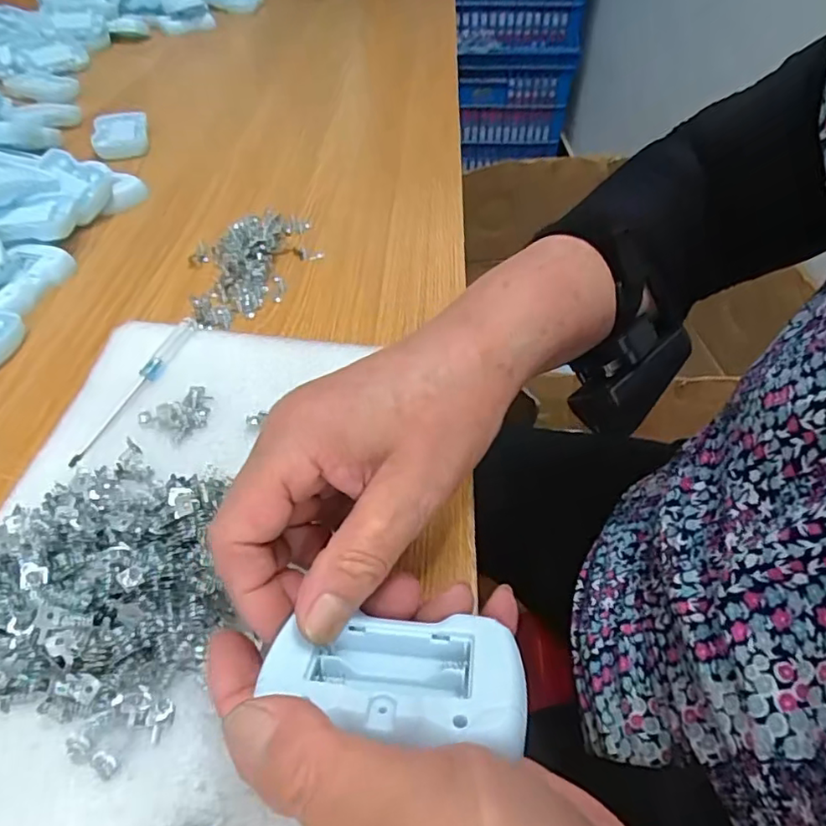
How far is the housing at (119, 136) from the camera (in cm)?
60.0
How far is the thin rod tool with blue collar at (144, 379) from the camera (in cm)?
35.5
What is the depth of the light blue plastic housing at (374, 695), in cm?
19.2
